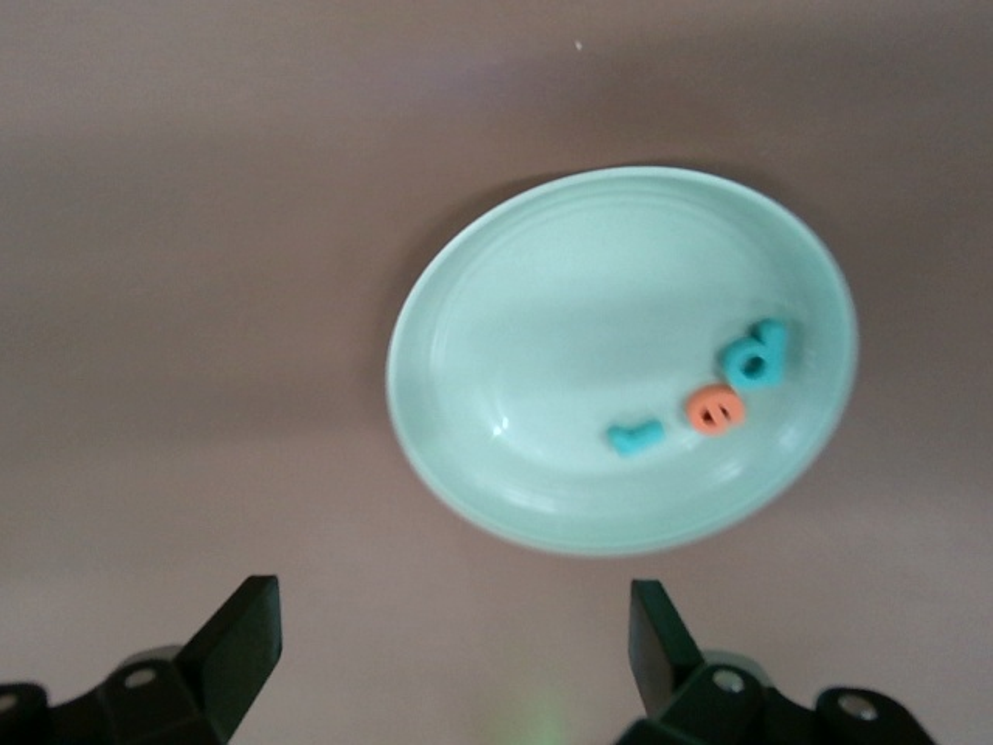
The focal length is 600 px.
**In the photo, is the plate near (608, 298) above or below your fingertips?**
The plate near (608, 298) appears above the fingertips in the photo.

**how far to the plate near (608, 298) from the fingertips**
I estimate 146 millimeters.

